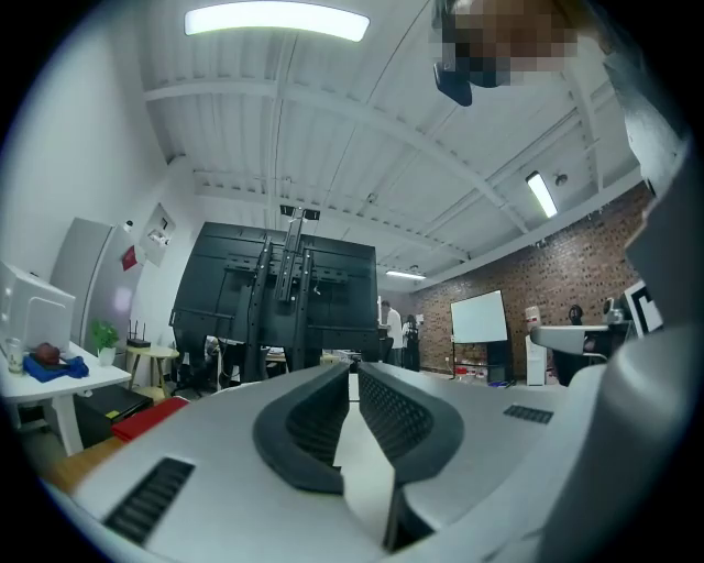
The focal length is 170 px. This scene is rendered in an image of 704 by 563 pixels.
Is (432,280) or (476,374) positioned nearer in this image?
(476,374)

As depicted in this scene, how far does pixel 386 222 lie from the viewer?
2.880m

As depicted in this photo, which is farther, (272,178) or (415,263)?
(415,263)

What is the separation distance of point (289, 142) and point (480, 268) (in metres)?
4.395

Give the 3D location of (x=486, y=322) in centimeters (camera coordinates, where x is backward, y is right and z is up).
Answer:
(-257.5, 252.1, -82.5)

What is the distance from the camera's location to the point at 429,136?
4.511ft

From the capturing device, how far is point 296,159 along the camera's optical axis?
170.4 cm

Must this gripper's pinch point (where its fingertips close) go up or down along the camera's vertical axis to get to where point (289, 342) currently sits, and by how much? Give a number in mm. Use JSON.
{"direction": "down", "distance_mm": 259}

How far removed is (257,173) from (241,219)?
121.8 cm

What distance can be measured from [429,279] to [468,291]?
1.363m

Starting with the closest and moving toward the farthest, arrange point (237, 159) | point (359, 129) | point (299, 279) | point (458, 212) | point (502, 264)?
point (299, 279), point (359, 129), point (237, 159), point (458, 212), point (502, 264)

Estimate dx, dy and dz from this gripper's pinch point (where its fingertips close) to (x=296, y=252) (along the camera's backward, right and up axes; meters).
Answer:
(-0.765, -0.313, 0.199)

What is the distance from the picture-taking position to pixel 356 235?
10.827 ft

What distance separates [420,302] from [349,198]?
13.369 ft

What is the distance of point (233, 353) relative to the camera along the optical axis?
1.401 metres

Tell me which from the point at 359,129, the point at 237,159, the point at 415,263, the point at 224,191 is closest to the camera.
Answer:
the point at 359,129

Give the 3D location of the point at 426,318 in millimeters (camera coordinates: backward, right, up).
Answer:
(-4757, 2251, -1204)

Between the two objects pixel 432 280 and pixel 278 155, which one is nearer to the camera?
pixel 278 155

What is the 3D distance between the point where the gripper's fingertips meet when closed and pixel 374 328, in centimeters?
90.4

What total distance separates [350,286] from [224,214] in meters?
3.003

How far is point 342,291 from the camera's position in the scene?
0.985m

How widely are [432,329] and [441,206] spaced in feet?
11.412

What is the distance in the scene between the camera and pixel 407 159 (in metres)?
1.681

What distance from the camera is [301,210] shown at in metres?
0.980

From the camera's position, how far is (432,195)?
2175mm

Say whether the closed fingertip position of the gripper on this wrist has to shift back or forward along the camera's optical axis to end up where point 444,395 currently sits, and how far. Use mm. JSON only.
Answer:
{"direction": "back", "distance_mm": 48}

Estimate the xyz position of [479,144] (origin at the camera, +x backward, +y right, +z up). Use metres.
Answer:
(-1.319, 1.461, 1.554)
